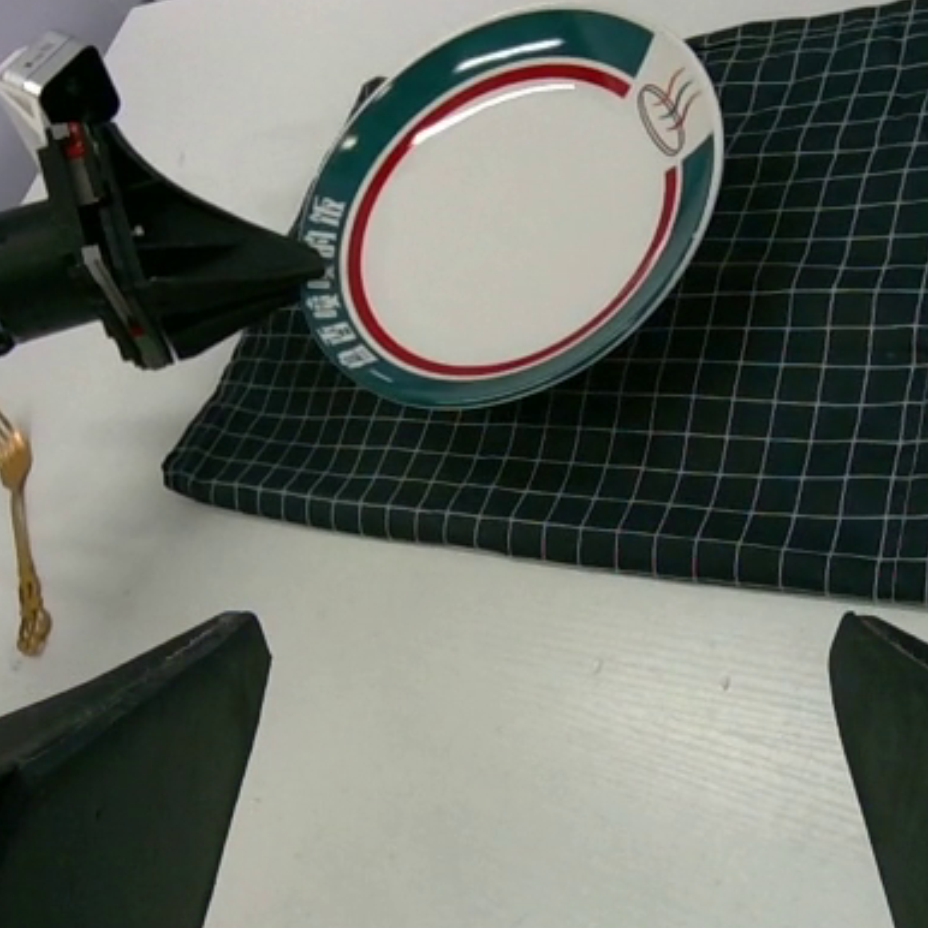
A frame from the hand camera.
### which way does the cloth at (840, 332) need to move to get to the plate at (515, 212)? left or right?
Left.

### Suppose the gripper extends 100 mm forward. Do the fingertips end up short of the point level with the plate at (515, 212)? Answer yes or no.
Yes.

